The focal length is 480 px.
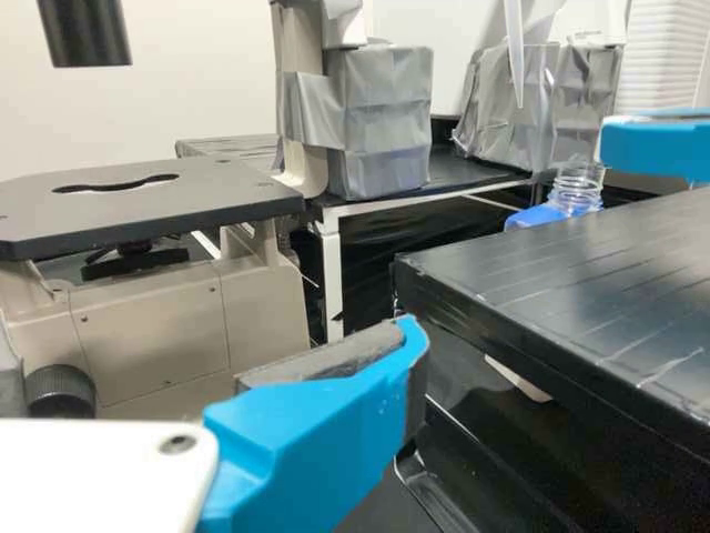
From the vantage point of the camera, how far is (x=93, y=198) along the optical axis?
31.7 cm

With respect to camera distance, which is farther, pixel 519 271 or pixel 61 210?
pixel 61 210

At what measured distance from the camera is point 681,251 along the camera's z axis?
27.6 centimetres

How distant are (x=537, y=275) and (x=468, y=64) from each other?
1.265ft

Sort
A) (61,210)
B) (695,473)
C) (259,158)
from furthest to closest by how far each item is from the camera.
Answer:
(259,158), (61,210), (695,473)

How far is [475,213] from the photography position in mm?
906

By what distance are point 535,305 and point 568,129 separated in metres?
0.304

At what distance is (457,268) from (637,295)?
0.083m

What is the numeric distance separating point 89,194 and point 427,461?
296 millimetres

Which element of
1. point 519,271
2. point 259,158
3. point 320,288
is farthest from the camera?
point 259,158

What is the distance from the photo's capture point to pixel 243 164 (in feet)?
1.327

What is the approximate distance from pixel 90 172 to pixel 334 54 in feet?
0.698

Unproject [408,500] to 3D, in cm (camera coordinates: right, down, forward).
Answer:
(3.5, 15.3, 32.0)

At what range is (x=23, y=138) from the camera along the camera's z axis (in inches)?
29.29

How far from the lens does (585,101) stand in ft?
1.484

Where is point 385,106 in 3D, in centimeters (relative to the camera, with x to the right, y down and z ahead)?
(2.3, -12.4, 37.4)

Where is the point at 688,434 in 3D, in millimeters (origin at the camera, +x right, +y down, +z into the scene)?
(102, 52, 150)

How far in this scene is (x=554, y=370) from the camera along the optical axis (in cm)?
19.3

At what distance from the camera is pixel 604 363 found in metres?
0.176

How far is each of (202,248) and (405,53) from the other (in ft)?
1.623

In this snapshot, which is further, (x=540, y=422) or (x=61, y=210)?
(x=540, y=422)

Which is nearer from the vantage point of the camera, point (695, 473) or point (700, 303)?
point (695, 473)

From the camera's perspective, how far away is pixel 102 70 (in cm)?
75.8
